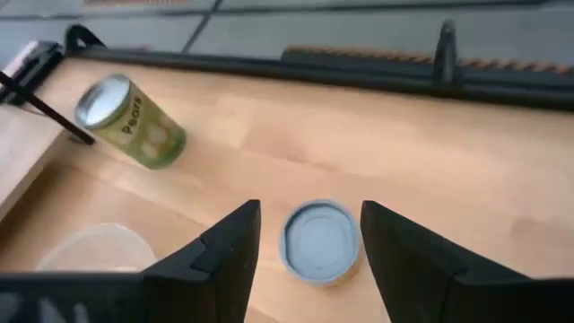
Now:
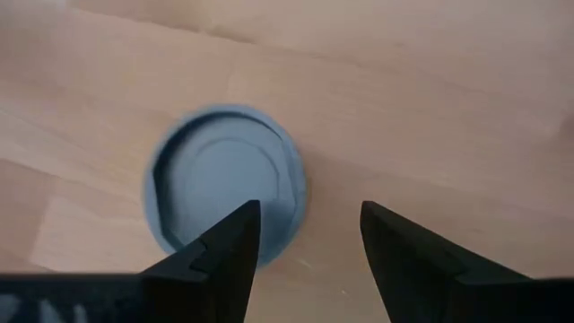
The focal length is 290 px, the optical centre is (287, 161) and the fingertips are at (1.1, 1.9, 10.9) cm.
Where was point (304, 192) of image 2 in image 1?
[359, 247]
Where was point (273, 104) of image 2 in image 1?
[347, 200]
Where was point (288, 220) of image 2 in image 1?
[349, 260]
